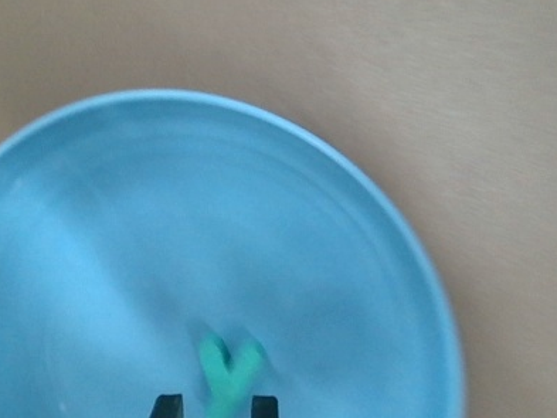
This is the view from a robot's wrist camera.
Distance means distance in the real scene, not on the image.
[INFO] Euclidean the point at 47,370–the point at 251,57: 14.8 cm
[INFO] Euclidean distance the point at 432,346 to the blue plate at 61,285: 14.1 cm
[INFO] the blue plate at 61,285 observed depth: 21.2 cm
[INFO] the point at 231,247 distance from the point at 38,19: 11.6 cm
